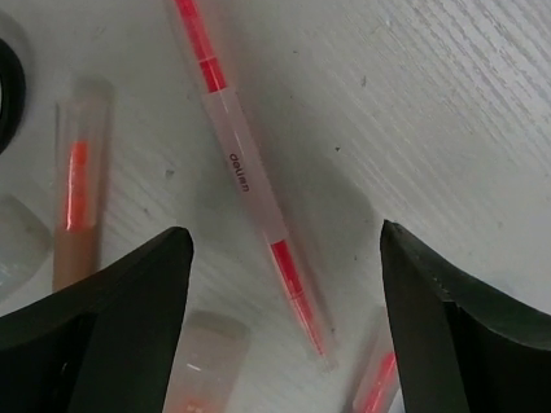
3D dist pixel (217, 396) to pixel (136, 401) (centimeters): 8.2
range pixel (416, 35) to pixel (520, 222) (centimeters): 6.8
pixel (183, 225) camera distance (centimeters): 16.3
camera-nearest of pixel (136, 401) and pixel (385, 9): pixel (136, 401)
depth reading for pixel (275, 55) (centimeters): 14.2
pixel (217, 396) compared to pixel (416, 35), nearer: pixel (416, 35)
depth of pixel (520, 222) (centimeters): 15.8
